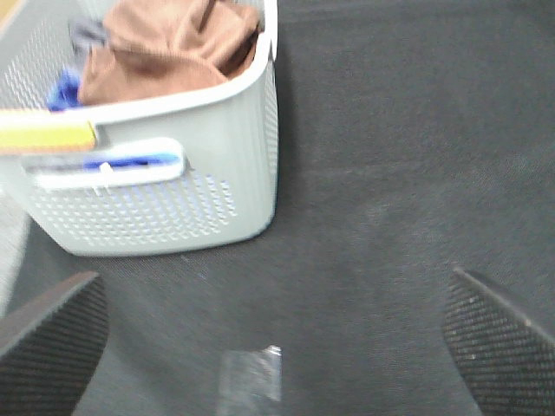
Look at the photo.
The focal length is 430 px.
Query: Find the depth of the grey perforated laundry basket at (x=173, y=199).
Result: About 14.1 inches from the camera.
Query: Find the depth of the spot at (x=384, y=334).
Result: About 14.1 inches from the camera.
Query: Find the depth of the spot at (x=92, y=204).
Result: About 14.1 inches from the camera.
Query: Find the depth of the spot at (x=282, y=250).
Result: About 16.5 inches from the camera.
Query: Find the depth of the spot at (x=406, y=178).
Result: About 18.2 inches from the camera.
Query: Find the depth of the spot at (x=303, y=211).
Result: About 17.6 inches from the camera.
Query: Can you tell how far the spot at (x=338, y=115) is from the camera?
Result: 21.2 inches from the camera.
